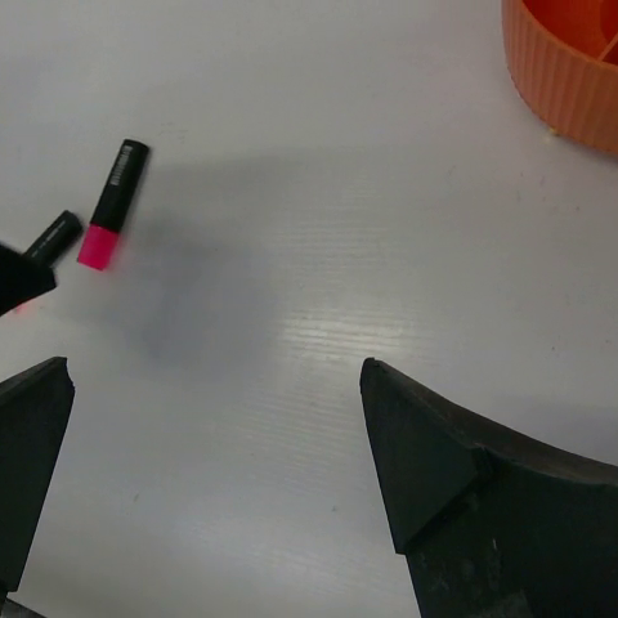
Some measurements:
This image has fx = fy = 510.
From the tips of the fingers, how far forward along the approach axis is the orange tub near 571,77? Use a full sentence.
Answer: The approach-axis offset between the TCP and the orange tub near 571,77 is 12.0 cm.
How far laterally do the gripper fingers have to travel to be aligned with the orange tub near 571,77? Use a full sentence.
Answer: The lateral move that lines the hand up with the orange tub near 571,77 is 14.1 cm to the right.
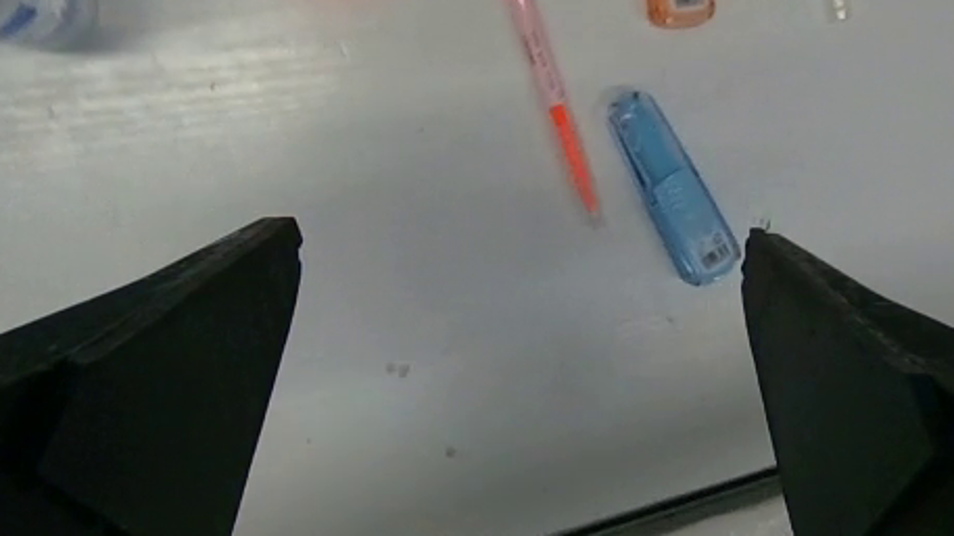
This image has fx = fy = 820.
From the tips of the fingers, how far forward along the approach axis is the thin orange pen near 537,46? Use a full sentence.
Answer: The approach-axis offset between the TCP and the thin orange pen near 537,46 is 15.3 cm.
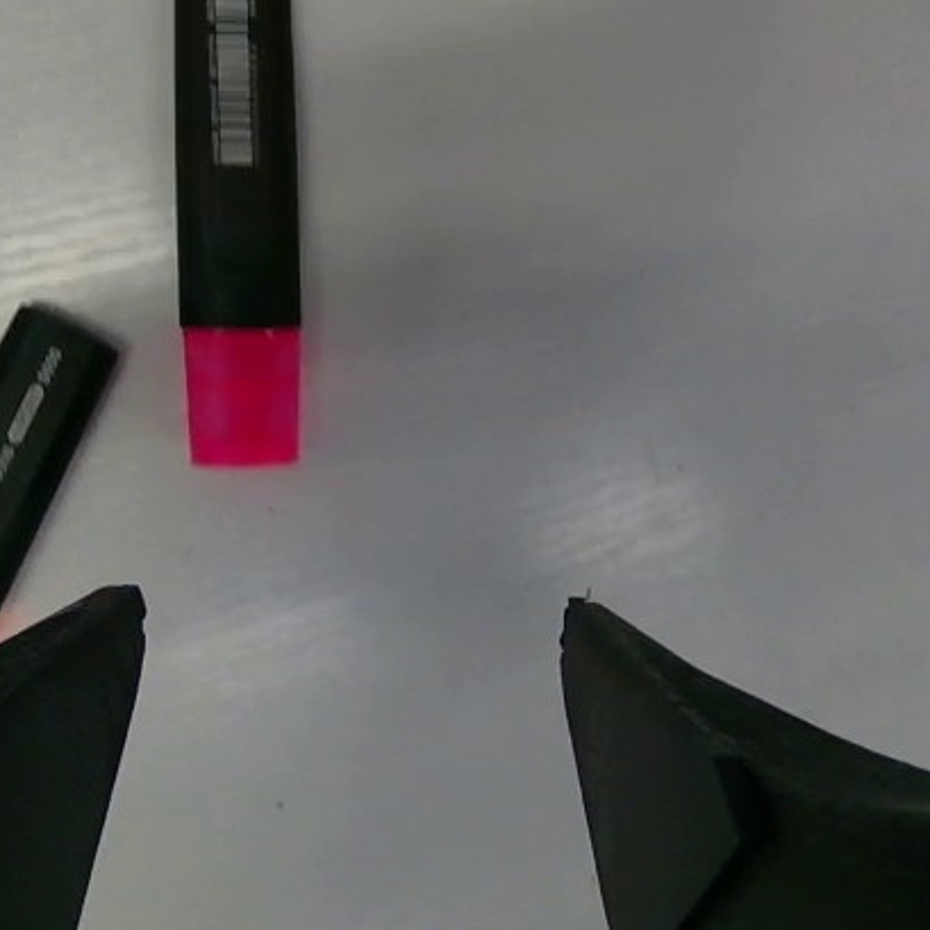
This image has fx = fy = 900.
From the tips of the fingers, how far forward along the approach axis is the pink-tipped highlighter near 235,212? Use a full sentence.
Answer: The approach-axis offset between the TCP and the pink-tipped highlighter near 235,212 is 8.8 cm.
